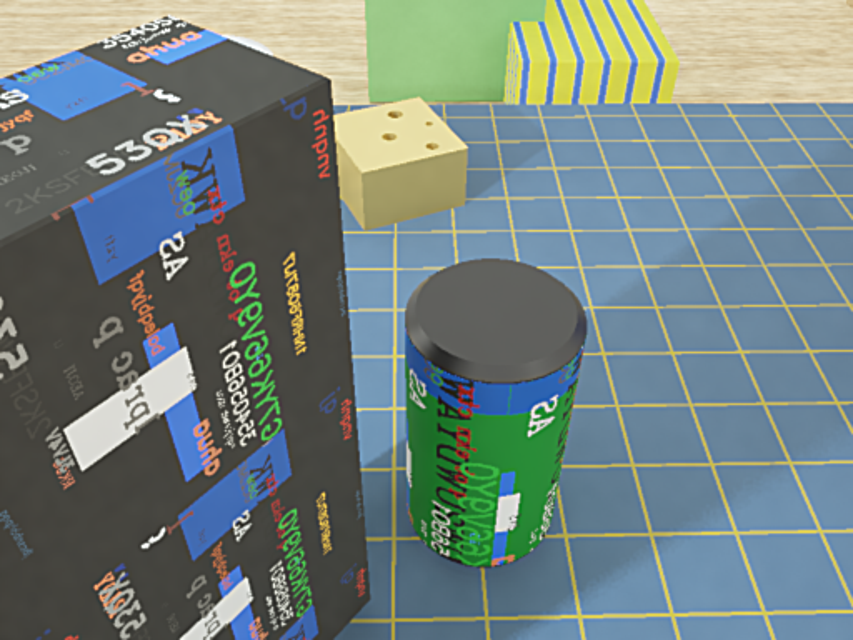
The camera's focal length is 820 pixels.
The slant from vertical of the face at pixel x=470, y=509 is 0 deg.
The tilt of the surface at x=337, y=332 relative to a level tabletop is 90 deg.
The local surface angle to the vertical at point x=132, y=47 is 90 deg.
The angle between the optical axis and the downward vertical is 48 deg.
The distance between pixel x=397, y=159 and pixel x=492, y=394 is 27.4 centimeters.
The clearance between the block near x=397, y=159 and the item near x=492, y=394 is 19.1 centimeters.
